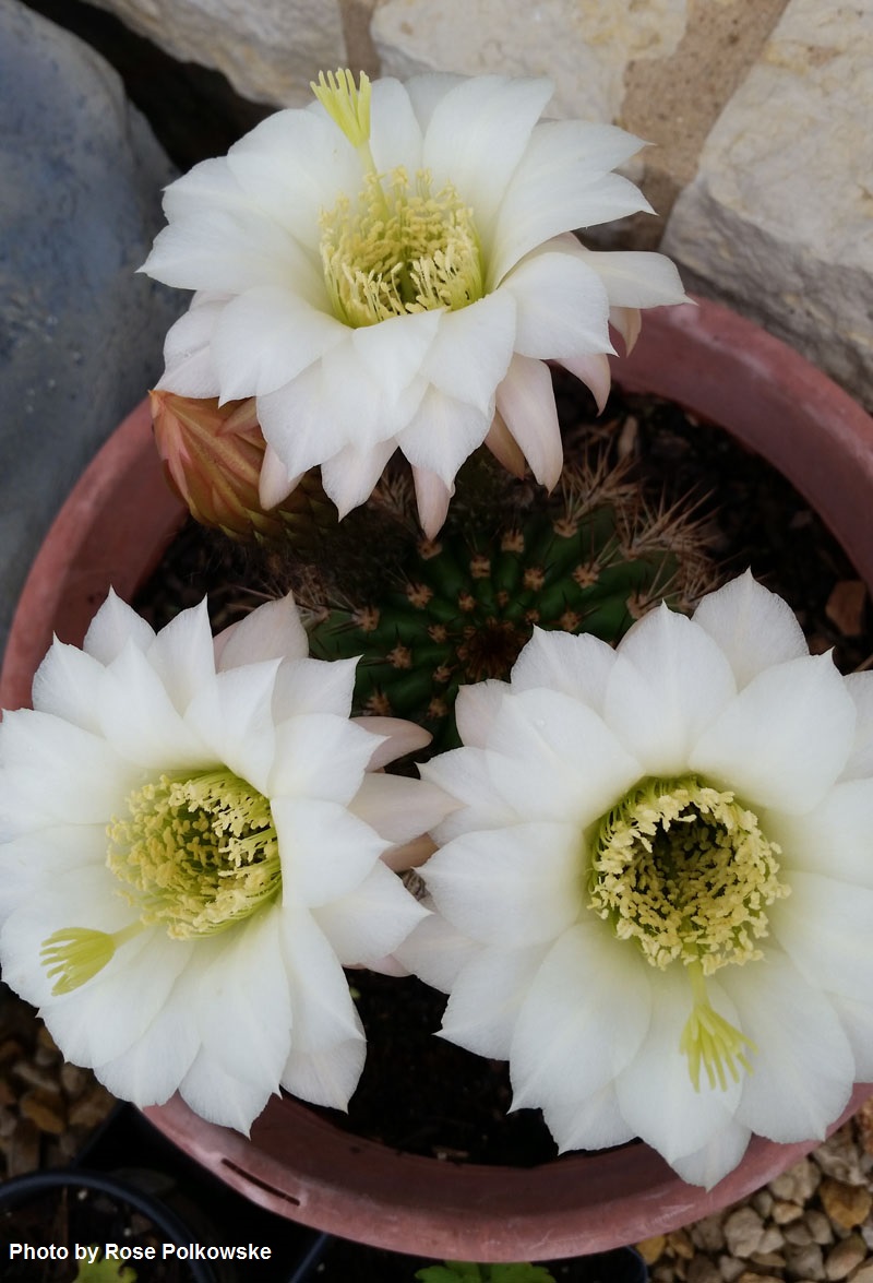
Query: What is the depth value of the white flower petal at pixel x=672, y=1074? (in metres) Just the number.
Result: 0.380
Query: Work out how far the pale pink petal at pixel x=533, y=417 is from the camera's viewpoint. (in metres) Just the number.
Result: 0.403
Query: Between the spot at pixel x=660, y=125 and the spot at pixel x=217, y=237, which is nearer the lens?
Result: spot at pixel x=217, y=237
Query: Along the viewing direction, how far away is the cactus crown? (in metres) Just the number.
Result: 0.473
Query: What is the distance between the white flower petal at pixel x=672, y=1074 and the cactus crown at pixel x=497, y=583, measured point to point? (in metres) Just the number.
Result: 0.150
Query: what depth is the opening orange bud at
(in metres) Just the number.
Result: 0.422
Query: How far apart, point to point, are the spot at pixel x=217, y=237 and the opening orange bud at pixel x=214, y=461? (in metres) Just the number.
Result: 0.054
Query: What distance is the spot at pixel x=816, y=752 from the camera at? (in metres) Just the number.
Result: 0.368
